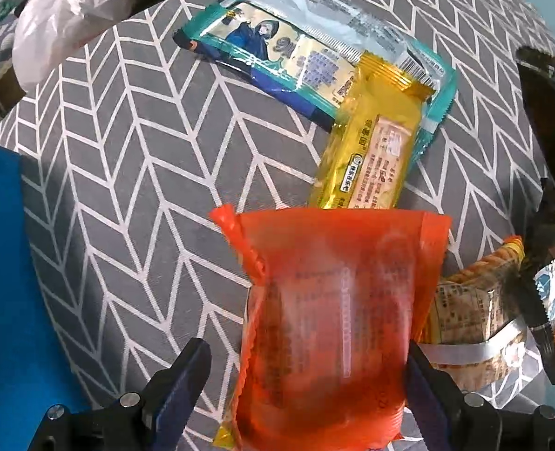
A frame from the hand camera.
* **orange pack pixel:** x=331, y=352
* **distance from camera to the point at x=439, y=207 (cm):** 14.6
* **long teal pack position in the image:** x=303, y=49
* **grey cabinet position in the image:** Not in frame
